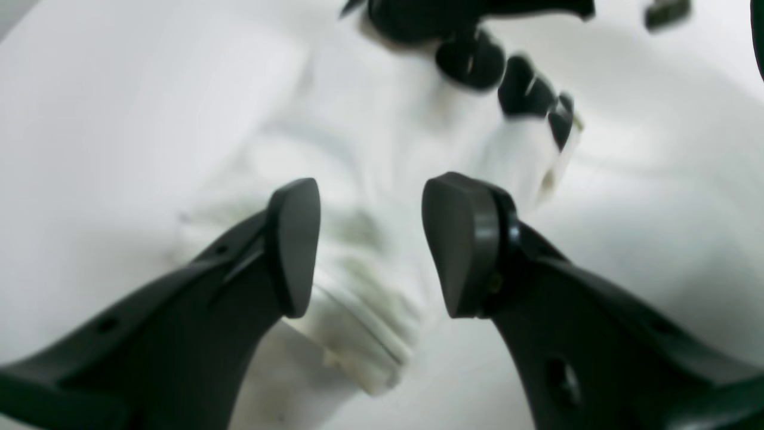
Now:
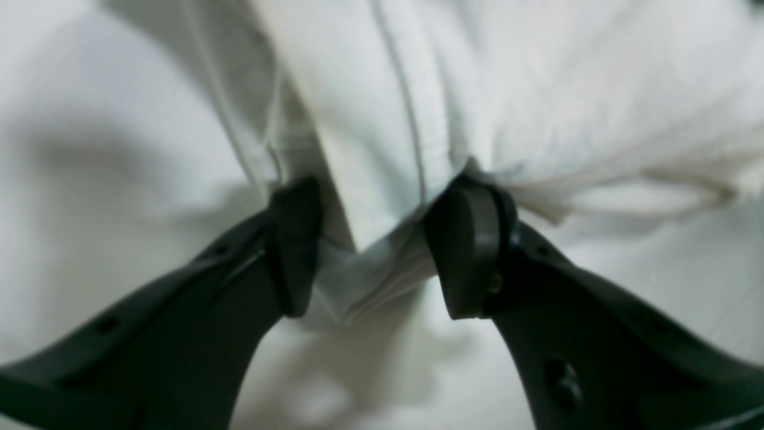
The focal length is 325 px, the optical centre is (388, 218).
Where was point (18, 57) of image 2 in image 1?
[150, 226]
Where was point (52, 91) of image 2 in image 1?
[166, 240]
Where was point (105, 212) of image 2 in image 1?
hidden
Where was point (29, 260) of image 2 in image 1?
hidden
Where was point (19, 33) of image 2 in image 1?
[149, 214]
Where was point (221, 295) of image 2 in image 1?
on the gripper
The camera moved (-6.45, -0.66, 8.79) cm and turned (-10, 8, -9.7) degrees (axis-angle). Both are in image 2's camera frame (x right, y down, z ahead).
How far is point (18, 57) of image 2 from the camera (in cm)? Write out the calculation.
In image 1: (150, 226)
Lens distortion: too large to triangulate
Depth ≈ 10.8 cm
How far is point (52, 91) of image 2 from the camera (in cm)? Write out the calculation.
In image 1: (166, 240)
Lens distortion: too large to triangulate
Depth ≈ 10.9 cm
